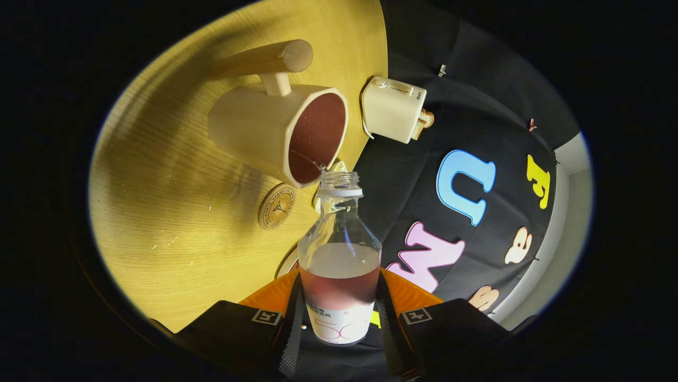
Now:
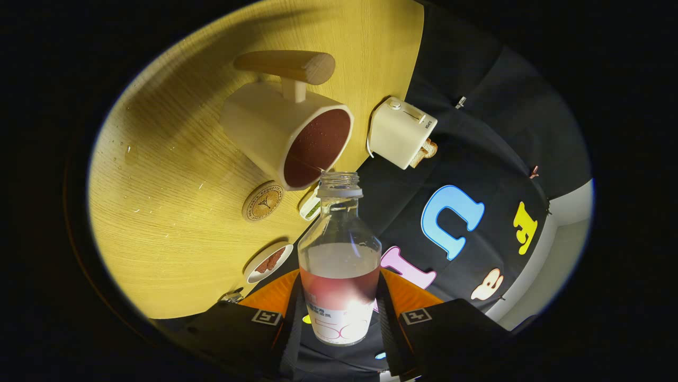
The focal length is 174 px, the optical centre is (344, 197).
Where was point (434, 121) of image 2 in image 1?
[423, 91]
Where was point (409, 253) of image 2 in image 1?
[432, 226]
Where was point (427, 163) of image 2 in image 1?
[428, 132]
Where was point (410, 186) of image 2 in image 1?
[417, 158]
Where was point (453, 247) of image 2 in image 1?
[475, 212]
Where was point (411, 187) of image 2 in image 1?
[418, 159]
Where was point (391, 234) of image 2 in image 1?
[410, 210]
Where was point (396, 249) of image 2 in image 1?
[419, 224]
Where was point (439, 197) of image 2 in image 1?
[448, 164]
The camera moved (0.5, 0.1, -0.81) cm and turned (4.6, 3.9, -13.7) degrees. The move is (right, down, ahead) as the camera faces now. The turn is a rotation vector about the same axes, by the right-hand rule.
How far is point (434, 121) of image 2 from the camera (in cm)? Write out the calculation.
Same point in image 1: (423, 91)
Lens distortion: too large to triangulate
Depth by eye ≈ 37.9 cm
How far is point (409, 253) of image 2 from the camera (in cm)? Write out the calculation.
Same point in image 1: (432, 226)
Lens distortion: too large to triangulate
Depth by eye ≈ 64.1 cm
